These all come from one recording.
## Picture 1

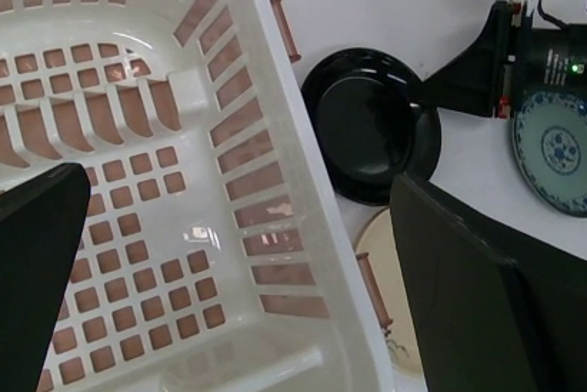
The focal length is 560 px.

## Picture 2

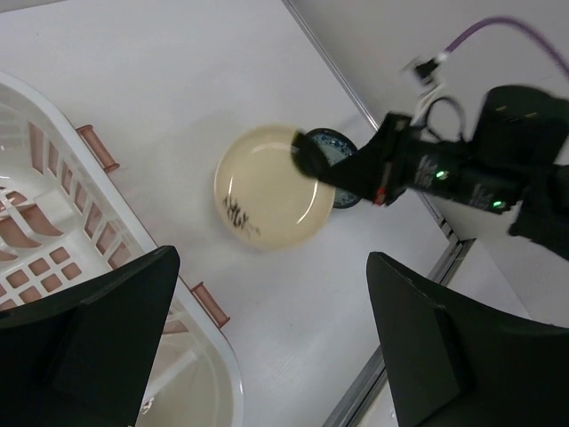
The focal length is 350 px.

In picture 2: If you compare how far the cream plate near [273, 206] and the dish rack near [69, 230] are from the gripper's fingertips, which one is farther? The dish rack
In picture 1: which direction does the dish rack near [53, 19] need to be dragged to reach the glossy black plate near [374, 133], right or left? Right
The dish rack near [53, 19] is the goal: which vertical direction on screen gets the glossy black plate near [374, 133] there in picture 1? Up
